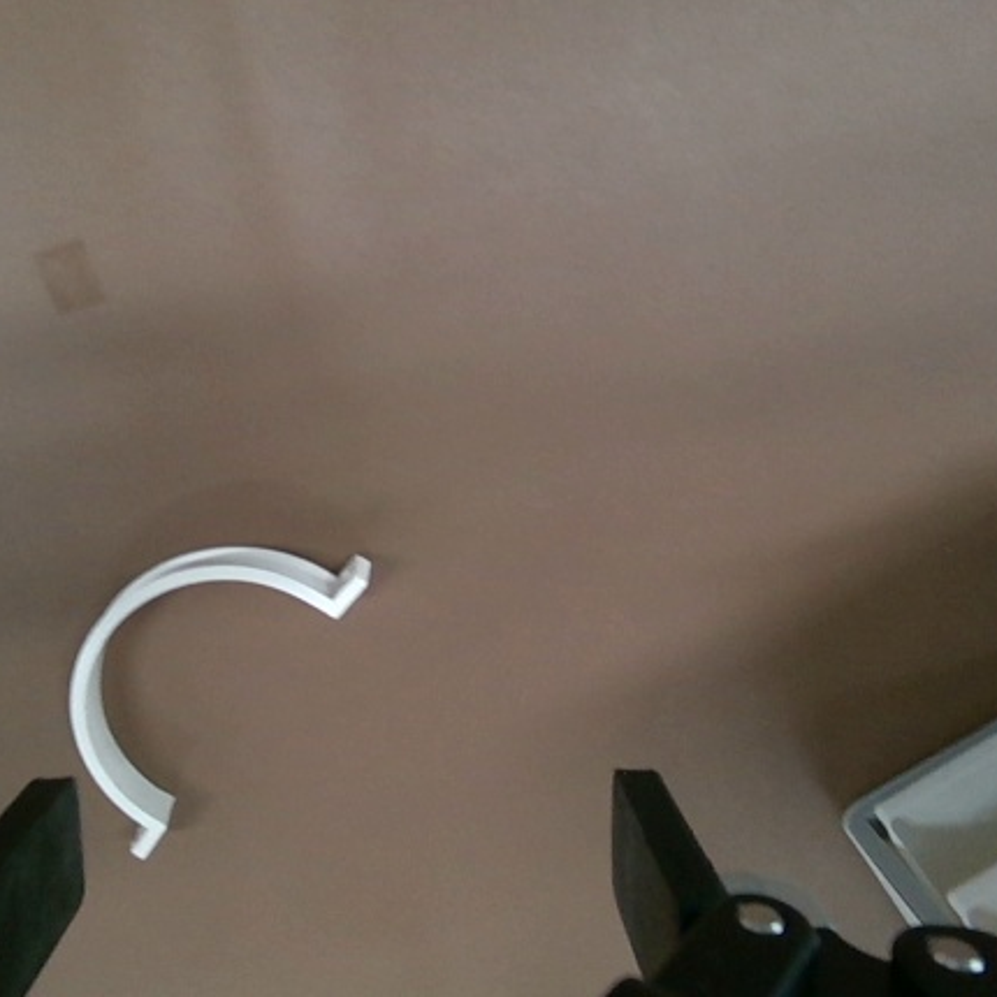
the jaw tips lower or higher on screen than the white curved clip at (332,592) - Lower.
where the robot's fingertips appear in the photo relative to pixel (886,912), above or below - Above.
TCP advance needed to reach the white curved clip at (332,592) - 26.9 cm.
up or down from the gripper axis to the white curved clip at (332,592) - Down.
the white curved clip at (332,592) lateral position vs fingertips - 2.7 cm left.
